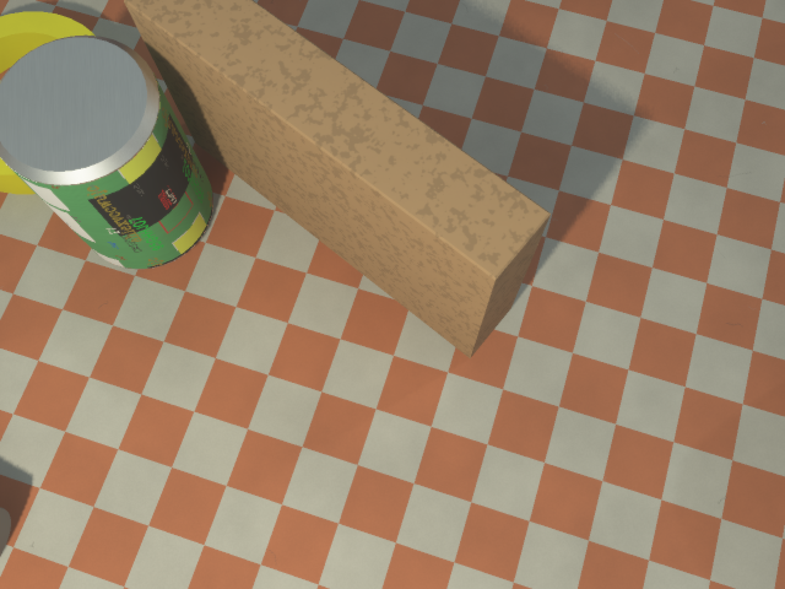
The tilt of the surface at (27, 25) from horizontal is 0°.
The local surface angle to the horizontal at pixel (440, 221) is 0°.
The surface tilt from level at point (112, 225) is 90°.
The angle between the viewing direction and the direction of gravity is 18°.
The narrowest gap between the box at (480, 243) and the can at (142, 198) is 9 mm.
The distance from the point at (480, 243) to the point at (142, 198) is 161 mm.
